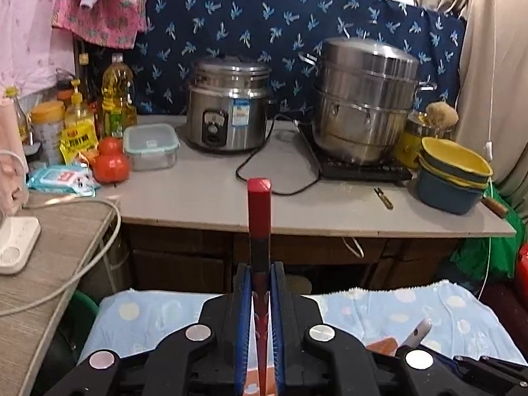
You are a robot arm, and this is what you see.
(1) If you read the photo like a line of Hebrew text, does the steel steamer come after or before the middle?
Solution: before
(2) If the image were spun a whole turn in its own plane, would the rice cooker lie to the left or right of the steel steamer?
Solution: left
